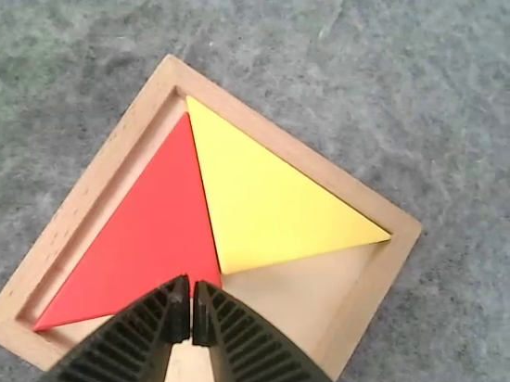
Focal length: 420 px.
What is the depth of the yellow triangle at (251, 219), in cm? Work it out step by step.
Physical size ~ 4.7 cm
Endpoints: (220, 266), (289, 165)
Size in pixels = sqrt((289 - 220)**2 + (266 - 165)**2) = 122 px
Depth = focal length * physical size / size in pixels = 420 * 4.7 / 122 = 16.2 cm
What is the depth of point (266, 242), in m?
0.159
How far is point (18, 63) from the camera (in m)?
0.163
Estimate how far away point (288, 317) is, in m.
0.166
